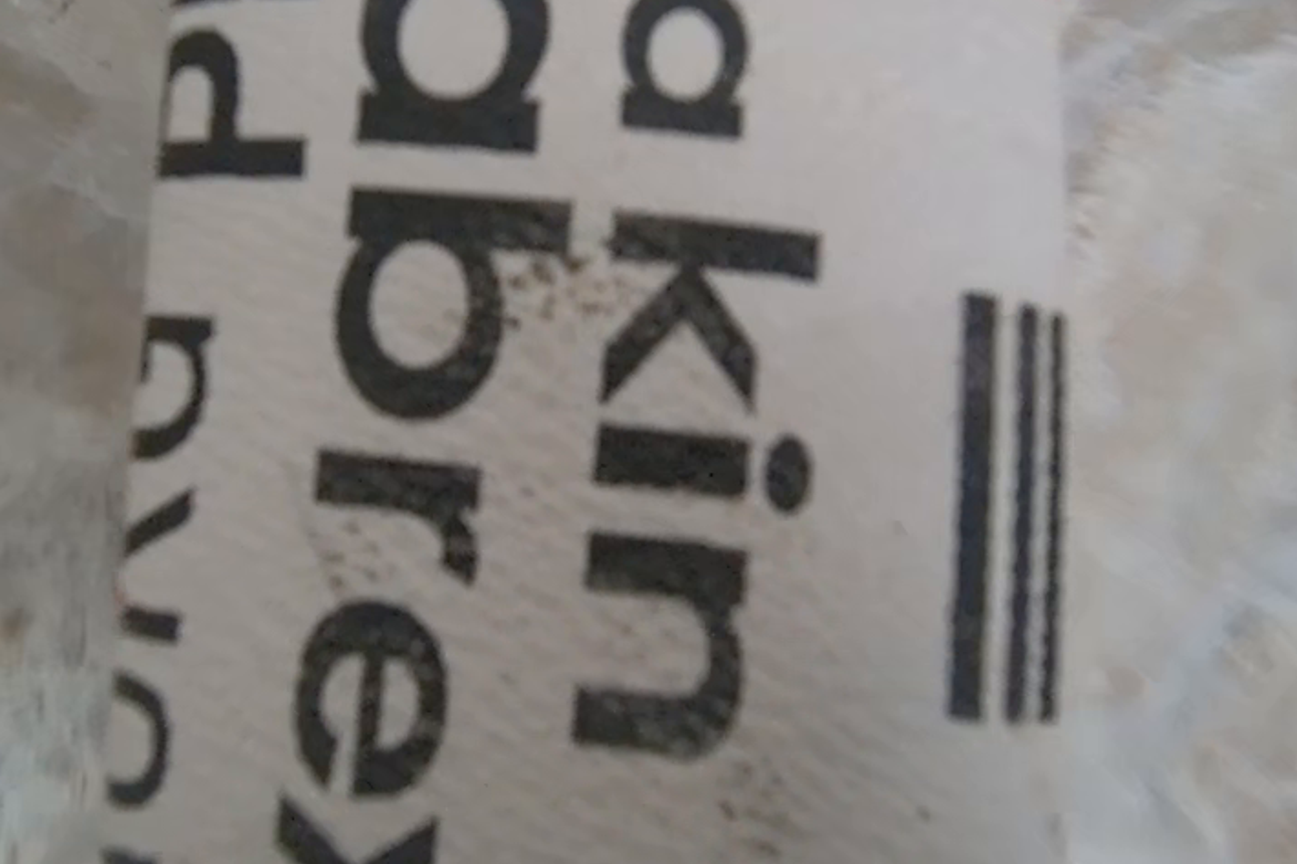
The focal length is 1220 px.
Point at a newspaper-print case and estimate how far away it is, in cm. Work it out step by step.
Pixel: (590, 408)
Edge pixels: (126, 468), (1064, 468)
Apparent span = 1064 - 126 = 938 px
Real span ≈ 5.1 cm
Depth = focal length · real span / apparent span = 1220 · 5.1 / 938 = 6.6 cm
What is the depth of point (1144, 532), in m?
0.169
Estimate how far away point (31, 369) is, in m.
0.139
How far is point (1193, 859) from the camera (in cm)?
17.0
